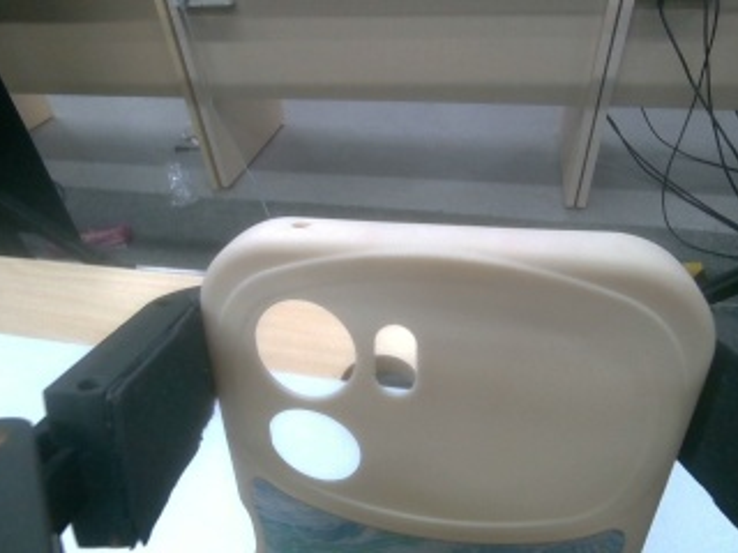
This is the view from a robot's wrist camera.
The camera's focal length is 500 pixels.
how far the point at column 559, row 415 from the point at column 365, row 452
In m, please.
0.03 m
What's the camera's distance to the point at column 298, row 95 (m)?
1.53 m
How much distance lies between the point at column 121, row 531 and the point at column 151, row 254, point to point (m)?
1.58 m
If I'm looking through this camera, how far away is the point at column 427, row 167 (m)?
1.83 m
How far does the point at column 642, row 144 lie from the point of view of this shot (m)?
1.62 m
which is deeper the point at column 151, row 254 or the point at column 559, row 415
the point at column 151, row 254
